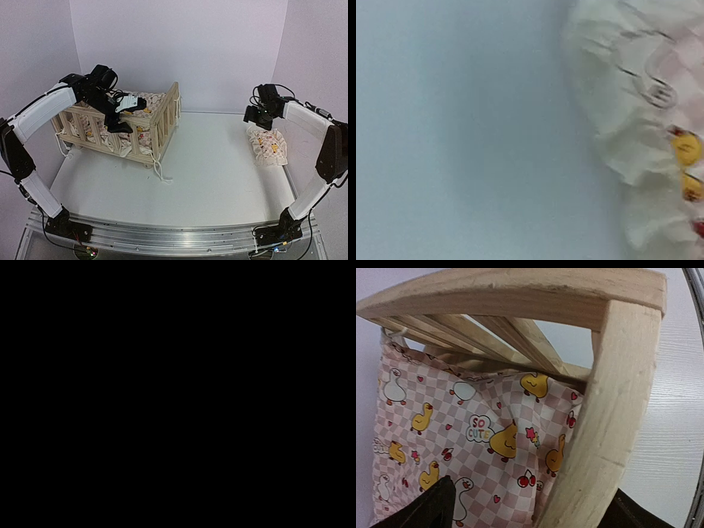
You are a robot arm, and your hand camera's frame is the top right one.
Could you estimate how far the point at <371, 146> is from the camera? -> 30.7 centimeters
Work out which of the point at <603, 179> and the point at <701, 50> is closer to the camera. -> the point at <701, 50>
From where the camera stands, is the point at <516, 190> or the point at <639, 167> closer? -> the point at <639, 167>
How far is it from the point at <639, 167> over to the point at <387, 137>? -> 18.8 centimeters
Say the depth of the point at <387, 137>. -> 30.6 centimeters
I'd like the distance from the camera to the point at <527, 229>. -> 27.9 centimeters
